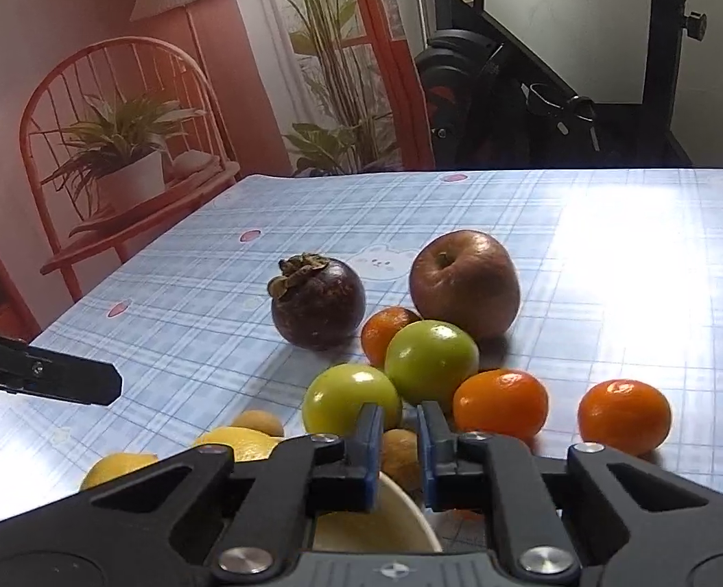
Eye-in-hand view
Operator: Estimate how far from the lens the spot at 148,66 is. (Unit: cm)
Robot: 85.4 cm
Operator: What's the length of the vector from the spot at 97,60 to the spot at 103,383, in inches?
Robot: 33.5 in
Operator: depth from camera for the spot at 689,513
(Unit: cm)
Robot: 5.9 cm
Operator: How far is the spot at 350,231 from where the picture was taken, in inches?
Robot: 18.5 in
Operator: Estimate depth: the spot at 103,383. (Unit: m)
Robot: 0.196 m
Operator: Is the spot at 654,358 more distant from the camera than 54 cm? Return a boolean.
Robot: false
